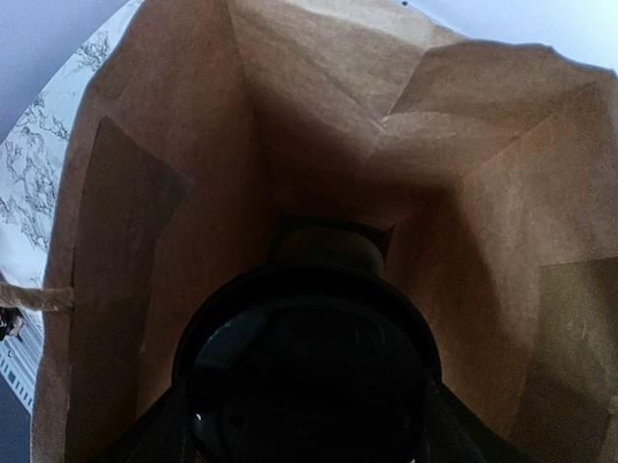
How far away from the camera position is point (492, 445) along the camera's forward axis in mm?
54

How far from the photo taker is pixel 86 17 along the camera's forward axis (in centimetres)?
43.1

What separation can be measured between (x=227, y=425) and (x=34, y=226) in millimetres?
466

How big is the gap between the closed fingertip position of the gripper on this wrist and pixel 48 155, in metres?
0.508

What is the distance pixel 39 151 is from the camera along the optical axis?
0.394m

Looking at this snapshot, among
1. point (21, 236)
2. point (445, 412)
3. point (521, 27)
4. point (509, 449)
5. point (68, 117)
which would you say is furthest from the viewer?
point (68, 117)

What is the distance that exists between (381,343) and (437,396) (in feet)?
0.074

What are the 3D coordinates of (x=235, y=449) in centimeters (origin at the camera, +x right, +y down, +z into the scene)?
(-2.0, 6.6, 8.3)

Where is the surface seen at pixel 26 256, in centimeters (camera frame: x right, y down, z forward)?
(-39.3, 3.9, 36.3)

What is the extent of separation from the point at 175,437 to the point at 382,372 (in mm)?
63

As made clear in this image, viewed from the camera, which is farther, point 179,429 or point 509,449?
point 179,429

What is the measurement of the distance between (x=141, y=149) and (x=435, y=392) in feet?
0.345

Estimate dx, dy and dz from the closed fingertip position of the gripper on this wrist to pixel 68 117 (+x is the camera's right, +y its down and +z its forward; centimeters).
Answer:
(-35.7, -22.2, 30.9)

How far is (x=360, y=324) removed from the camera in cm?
8.9

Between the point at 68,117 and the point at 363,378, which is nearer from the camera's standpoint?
the point at 363,378

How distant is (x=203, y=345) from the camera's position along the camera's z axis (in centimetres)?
8.9

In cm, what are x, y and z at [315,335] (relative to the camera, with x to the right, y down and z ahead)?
(0.4, 2.9, 8.9)

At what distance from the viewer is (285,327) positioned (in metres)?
0.089

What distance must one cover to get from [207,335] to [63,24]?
0.633 metres

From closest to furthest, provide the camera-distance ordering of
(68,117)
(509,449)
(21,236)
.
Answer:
(509,449) < (21,236) < (68,117)

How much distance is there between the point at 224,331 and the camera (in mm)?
88

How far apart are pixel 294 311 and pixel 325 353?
0.58 inches

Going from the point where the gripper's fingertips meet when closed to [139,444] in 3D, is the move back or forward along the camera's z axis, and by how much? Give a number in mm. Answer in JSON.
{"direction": "back", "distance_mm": 35}

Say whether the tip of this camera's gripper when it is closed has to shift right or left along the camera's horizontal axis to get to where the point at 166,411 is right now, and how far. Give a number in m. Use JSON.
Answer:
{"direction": "left", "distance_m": 0.036}

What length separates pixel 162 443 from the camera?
6.9cm

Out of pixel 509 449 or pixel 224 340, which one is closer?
pixel 509 449

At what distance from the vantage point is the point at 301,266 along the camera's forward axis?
97 millimetres
